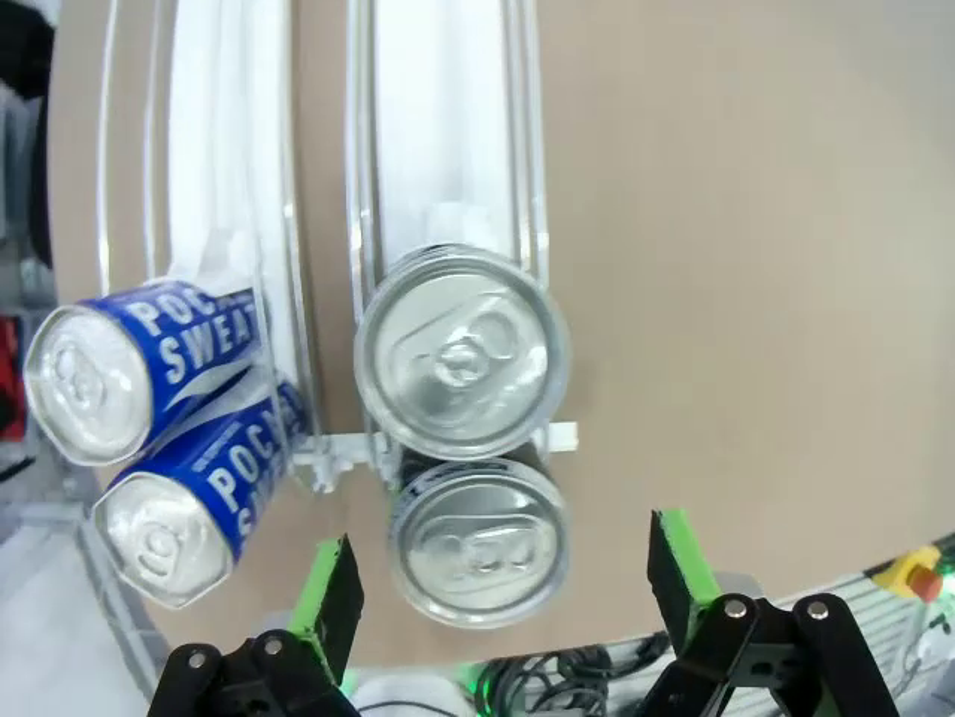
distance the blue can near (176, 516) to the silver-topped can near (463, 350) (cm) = 10.6
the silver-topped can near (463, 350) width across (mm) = 54
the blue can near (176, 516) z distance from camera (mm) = 148
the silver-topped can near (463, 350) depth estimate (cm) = 13.2
